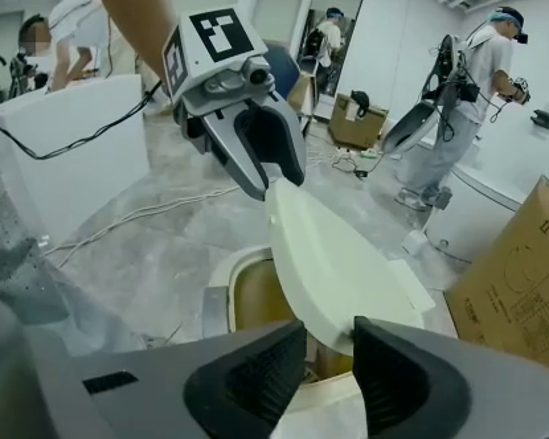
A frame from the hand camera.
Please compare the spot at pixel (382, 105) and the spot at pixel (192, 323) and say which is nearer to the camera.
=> spot at pixel (192, 323)
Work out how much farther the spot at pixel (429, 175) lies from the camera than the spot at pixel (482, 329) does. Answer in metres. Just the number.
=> 0.752
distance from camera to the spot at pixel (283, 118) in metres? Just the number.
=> 0.225
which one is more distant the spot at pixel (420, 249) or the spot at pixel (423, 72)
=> spot at pixel (423, 72)
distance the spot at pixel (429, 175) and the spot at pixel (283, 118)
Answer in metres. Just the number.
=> 1.440
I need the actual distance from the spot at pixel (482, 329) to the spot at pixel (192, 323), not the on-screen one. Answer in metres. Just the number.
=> 0.969
